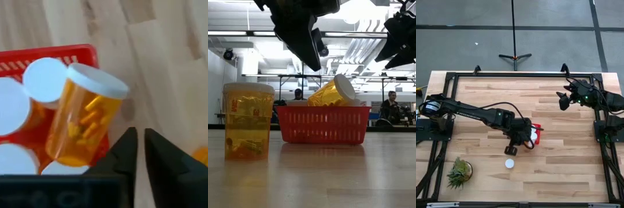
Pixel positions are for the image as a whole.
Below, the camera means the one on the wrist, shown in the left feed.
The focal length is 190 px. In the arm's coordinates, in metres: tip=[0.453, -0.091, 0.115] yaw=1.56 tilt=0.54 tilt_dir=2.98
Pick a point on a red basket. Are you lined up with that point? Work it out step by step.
Red basket: at (26, 55)
Where the gripper would land: (126, 139)
Gap right in the image ~ -0.092 m
Gap up in the image ~ 0.072 m
Image right, in the arm's axes = (cos(yaw), sin(yaw)) = (cos(1.56), sin(1.56)) = (0.011, 1.000)
Image up, in the arm's axes = (-sin(yaw), cos(yaw)) = (-1.000, 0.011)
Move = gap right * image right + gap up * image up = -0.092 * (0.011, 1.000) + 0.072 * (-1.000, 0.011) = (-0.073, -0.091) m
Goal = tip + move = (0.453, -0.091) + (-0.073, -0.091) = (0.380, -0.182) m
Length of the move = sqrt((-0.073)**2 + (-0.091)**2) = 0.117 m
Lined up (within 0.02 m)? 0.117 >= 0.02, so no
